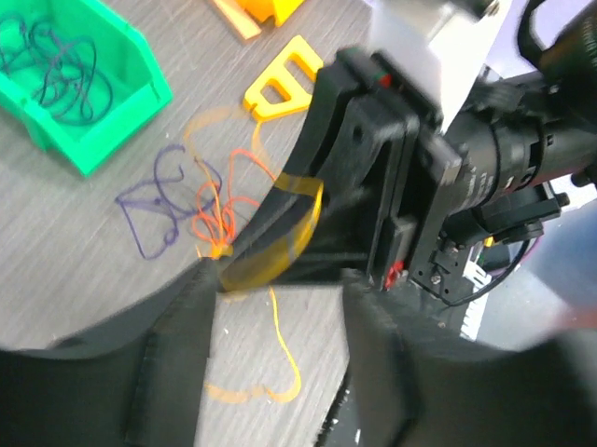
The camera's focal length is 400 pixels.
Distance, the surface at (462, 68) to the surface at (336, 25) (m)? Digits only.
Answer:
0.487
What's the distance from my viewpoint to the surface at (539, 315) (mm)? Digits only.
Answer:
544
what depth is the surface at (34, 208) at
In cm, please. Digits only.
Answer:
35.4
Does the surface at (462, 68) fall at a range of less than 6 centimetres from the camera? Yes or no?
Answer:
No.
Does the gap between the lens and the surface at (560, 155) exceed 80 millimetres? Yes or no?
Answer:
Yes.
